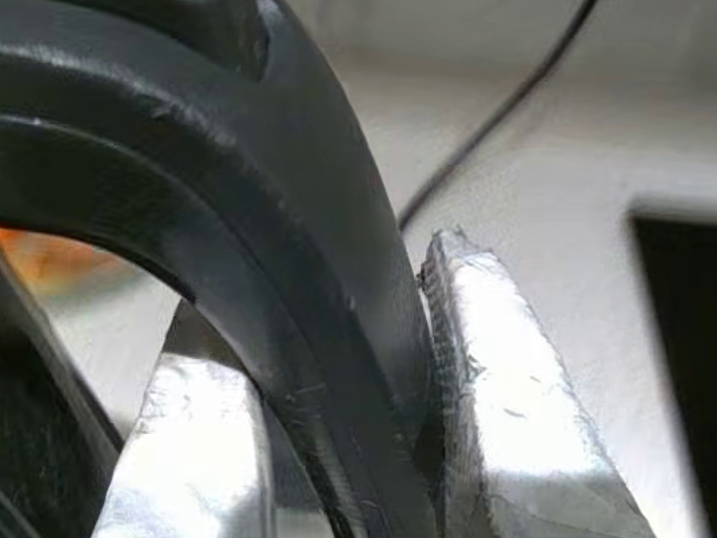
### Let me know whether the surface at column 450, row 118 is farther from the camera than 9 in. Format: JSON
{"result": true}

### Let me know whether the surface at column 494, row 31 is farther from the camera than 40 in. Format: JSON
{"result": false}

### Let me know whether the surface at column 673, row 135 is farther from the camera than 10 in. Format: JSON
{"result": true}

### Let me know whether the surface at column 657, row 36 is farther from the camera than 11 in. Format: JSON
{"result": true}

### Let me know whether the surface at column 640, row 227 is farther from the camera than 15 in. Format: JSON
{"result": true}

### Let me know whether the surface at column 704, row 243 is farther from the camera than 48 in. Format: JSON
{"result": false}

